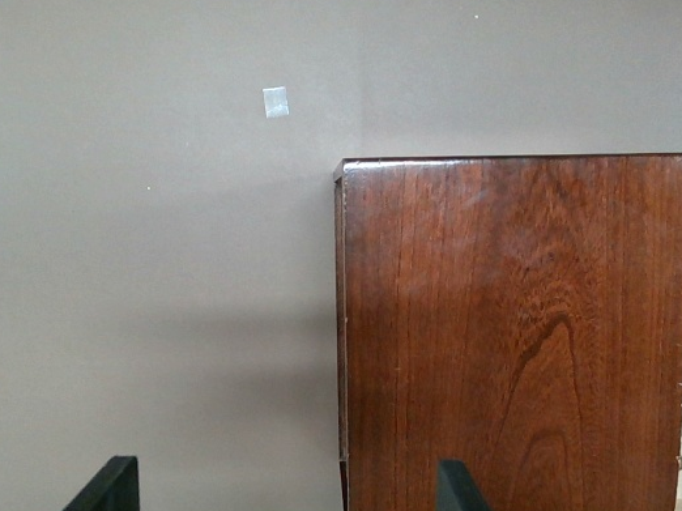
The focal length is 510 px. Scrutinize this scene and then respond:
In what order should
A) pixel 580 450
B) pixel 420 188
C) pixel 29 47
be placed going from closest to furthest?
pixel 420 188 → pixel 580 450 → pixel 29 47

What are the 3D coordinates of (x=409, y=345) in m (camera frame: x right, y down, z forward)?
(0.049, 0.065, 0.366)

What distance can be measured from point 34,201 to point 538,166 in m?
0.505

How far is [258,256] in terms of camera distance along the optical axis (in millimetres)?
562

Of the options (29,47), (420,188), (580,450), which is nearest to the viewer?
(420,188)

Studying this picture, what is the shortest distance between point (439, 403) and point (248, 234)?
0.943ft

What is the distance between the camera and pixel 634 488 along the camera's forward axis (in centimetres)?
39.1

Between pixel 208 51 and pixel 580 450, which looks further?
pixel 208 51

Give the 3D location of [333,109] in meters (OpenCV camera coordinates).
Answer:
(-0.008, -0.156, 0.549)

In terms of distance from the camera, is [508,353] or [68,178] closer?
[508,353]

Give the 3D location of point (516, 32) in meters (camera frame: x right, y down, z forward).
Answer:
(0.185, -0.236, 0.551)

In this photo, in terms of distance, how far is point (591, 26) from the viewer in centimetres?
55.5

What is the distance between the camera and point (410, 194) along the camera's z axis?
13.95 inches

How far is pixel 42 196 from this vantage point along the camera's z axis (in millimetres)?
539

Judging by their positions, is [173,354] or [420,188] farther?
[173,354]

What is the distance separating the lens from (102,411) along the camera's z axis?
0.571 m

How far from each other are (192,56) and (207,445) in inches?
17.17

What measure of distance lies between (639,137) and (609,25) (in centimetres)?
12.4

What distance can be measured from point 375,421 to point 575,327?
0.162m

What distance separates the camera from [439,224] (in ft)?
1.174

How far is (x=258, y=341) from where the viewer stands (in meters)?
0.573

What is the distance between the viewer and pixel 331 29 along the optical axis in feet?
1.769

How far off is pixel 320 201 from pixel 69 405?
14.80 inches
